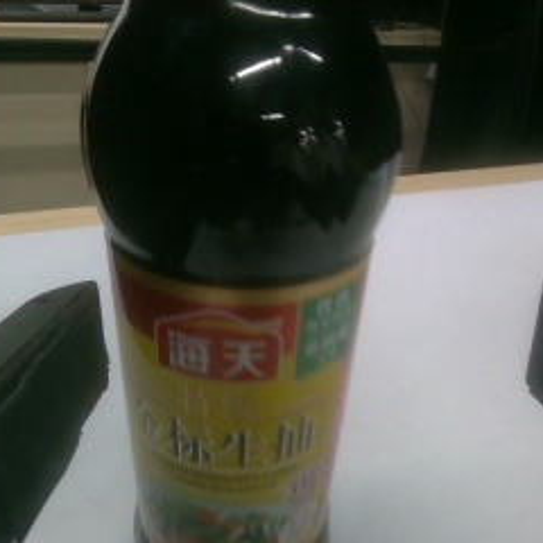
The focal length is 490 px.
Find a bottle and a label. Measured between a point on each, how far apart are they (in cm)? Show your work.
Bottle: pixel (243, 175), depth: about 8.0 cm
Label: pixel (238, 354), depth: about 9.7 cm
Offset across the image: about 3.2 cm
Depth offset = 9.7 - 8.0 = 1.7 cm
Straight-line distance = sqrt(offset across the image^2 + depth offset^2) = sqrt(3.2^2 + 1.7^2) = 3.6 cm
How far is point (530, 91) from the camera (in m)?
1.32
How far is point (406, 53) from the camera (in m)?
1.53
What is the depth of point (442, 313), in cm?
32.2
